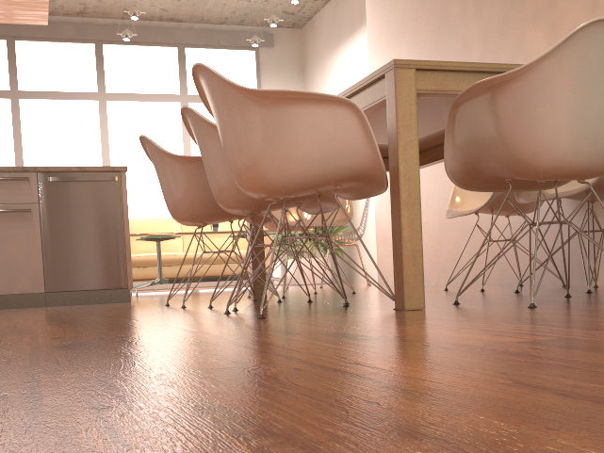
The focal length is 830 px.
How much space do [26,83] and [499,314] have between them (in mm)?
9188

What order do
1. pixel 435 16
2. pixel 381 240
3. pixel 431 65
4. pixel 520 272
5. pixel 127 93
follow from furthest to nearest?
pixel 127 93
pixel 381 240
pixel 435 16
pixel 520 272
pixel 431 65

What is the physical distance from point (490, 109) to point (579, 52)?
0.32 metres

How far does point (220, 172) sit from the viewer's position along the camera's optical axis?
138 inches

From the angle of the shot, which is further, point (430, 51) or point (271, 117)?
point (430, 51)

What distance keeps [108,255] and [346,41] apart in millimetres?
5293

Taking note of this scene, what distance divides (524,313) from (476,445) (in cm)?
172

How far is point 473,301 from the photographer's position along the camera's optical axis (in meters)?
3.13

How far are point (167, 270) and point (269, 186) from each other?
20.4 feet

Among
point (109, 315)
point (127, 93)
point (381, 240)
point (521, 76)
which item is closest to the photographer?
point (521, 76)

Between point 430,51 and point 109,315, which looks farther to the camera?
point 430,51

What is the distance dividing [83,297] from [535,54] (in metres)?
3.20

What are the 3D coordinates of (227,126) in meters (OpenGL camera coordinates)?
(-0.25, 0.33, -2.87)

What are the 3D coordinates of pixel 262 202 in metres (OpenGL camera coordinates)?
(-0.16, 0.09, -3.49)

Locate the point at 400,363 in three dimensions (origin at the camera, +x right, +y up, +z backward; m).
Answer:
(0.15, -0.20, -1.21)

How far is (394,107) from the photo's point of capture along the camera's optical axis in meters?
2.75

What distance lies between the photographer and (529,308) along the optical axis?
8.19ft

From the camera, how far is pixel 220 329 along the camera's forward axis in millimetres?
2220

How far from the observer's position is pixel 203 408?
876 millimetres

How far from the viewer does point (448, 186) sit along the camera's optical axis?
605cm

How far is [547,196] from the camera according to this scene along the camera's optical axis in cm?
369

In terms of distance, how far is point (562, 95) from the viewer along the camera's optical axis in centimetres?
260

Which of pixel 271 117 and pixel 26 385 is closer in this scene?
pixel 26 385
